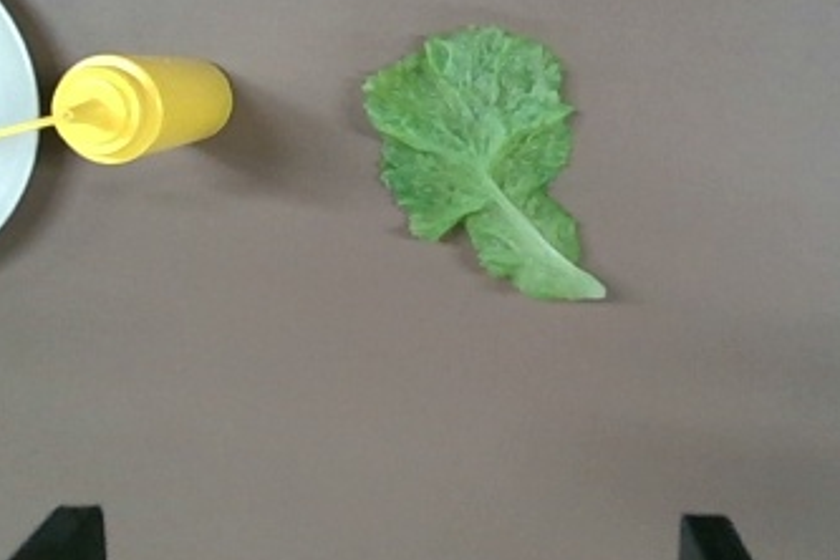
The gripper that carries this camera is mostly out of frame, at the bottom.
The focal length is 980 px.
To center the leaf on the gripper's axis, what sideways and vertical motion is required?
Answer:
That's 2 cm right and 5 cm up.
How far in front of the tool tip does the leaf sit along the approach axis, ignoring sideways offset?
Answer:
About 39 cm, forward only.
